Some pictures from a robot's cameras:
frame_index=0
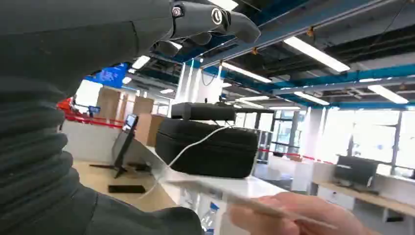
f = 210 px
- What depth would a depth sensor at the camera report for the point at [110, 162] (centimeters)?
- 142.9 cm
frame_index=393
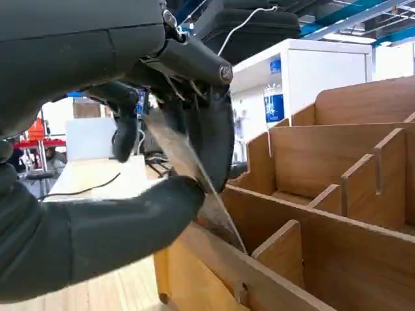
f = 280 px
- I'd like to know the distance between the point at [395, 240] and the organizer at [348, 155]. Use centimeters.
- 9.0 cm
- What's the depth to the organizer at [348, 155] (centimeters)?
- 15.8 cm
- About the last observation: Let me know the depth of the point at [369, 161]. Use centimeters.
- 11.6 cm
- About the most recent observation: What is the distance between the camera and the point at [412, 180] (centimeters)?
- 12.9 cm
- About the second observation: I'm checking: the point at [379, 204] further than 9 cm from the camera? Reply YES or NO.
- YES
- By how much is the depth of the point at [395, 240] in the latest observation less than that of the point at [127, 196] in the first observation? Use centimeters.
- 83.4 cm
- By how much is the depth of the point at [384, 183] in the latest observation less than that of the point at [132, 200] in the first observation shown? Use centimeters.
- 75.8 cm
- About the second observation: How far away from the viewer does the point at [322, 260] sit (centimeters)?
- 9.7 cm
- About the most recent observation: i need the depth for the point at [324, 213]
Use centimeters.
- 9.4 cm
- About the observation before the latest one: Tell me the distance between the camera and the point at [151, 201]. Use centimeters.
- 90.5 cm
